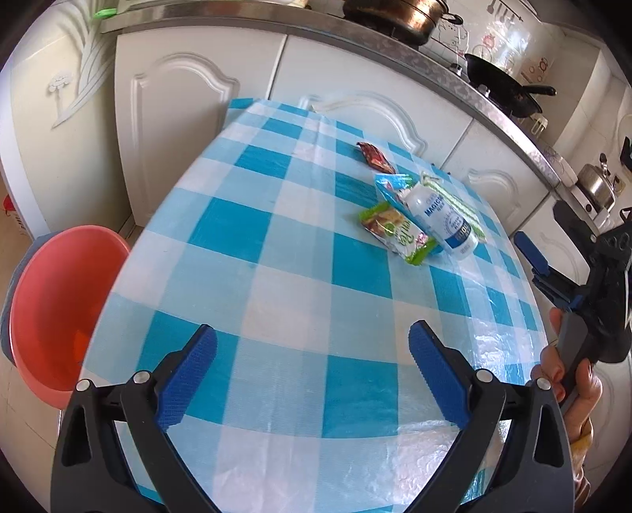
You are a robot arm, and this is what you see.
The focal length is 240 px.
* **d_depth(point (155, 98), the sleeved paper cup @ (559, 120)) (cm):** sleeved paper cup not found
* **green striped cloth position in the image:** no green striped cloth in view
